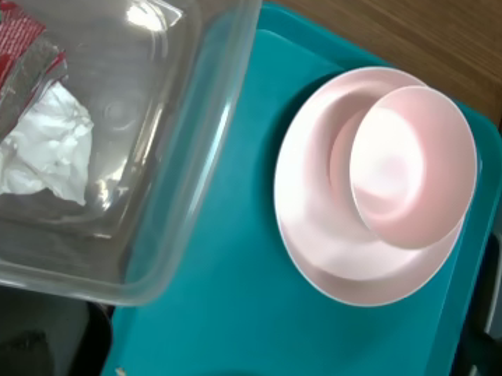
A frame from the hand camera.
**move needed by the fingertips to reach the teal tray at (x=284, y=365), gripper frame
Answer in cm. Format: JSON Use signs: + is right and up and forward.**
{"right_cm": 1.0, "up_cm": -20.6, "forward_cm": 18.9}

